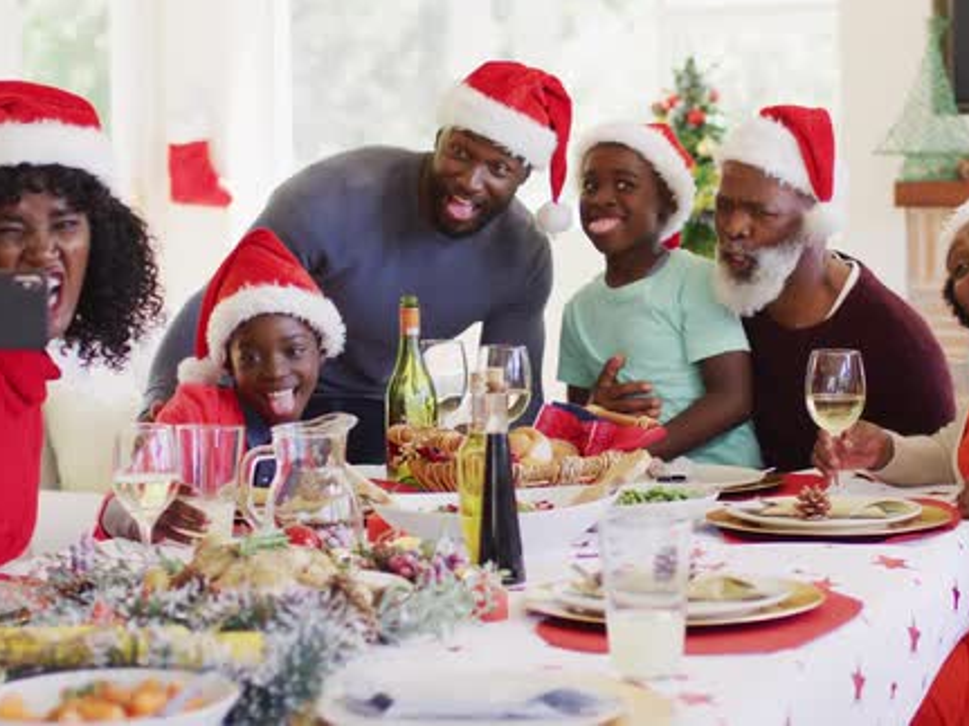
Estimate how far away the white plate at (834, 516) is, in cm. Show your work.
Opposite edges: (717, 511), (921, 506)
Real size ≈ 24.5 cm
Size in pixels = √((921 − 717)² + (511 − 506)²) = 204 px
Focal length ≈ 1870 px
Distance = focal length × real size / size in pixels = 1870 × 24.5 / 204 = 224.6 cm
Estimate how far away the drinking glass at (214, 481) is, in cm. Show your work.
Opposite edges: (209, 425), (209, 534)
Real size ≈ 10.4 cm
Size in pixels = 534 − 425 = 109 px
Distance = focal length × real size / size in pixels = 1870 × 10.4 / 109 = 178.4 cm
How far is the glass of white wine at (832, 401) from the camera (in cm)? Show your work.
Opposite edges: (834, 348), (834, 443)
Real size ≈ 12.5 cm
Size in pixels = 443 − 348 = 95 px
Distance = focal length × real size / size in pixels = 1870 × 12.5 / 95 = 246.1 cm
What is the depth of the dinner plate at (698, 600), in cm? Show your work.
Opposite edges: (549, 595), (788, 595)
Real size ≈ 21.1 cm
Size in pixels = 788 − 549 = 239 px
Distance = focal length × real size / size in pixels = 1870 × 21.1 / 239 = 165.1 cm
